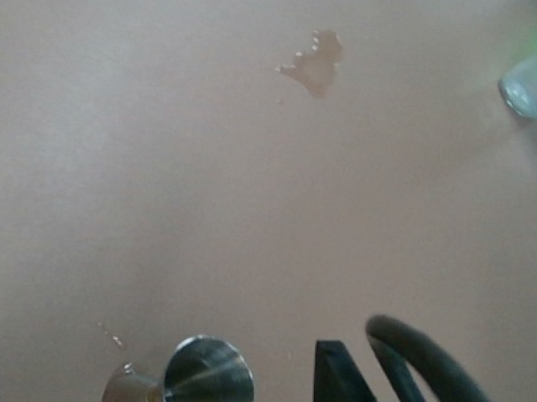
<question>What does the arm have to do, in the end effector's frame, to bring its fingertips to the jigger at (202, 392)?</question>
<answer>0.7 in right; 2.5 in down; 4.0 in forward</answer>
